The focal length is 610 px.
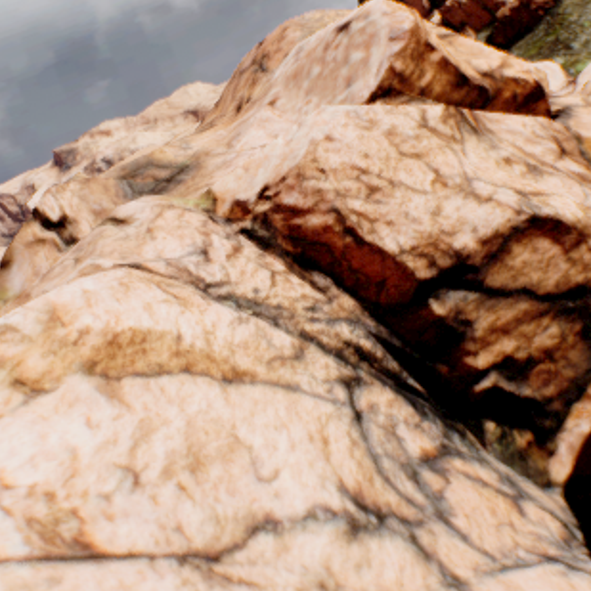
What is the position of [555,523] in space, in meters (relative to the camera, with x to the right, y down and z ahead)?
(4.30, 3.78, 11.81)

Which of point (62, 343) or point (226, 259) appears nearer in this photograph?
point (62, 343)

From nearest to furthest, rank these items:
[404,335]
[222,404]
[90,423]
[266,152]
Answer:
[90,423], [222,404], [404,335], [266,152]

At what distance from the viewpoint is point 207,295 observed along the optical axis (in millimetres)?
12117

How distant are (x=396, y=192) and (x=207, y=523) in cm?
809

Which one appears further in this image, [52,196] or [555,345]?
[52,196]

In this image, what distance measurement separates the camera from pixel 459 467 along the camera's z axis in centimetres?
1210

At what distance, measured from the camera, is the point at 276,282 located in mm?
13193

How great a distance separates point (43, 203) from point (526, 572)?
48.5 ft

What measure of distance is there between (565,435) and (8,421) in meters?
11.2

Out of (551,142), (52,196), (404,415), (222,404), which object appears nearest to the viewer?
(222,404)

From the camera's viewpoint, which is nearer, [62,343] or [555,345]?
[62,343]

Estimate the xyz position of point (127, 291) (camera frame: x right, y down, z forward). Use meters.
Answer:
(-3.00, -0.09, 10.51)

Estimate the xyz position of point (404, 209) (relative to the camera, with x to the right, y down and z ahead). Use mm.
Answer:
(2209, -1891, 13300)

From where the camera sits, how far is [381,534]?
942 cm

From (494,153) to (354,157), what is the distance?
3506mm

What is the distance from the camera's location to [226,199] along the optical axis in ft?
48.3

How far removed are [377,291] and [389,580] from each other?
20.3ft

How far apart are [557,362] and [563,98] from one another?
11.6 m

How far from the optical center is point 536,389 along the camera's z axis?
13938 millimetres

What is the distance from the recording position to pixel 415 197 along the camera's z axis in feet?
43.9

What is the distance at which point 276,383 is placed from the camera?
10985 mm

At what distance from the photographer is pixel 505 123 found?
15917 mm
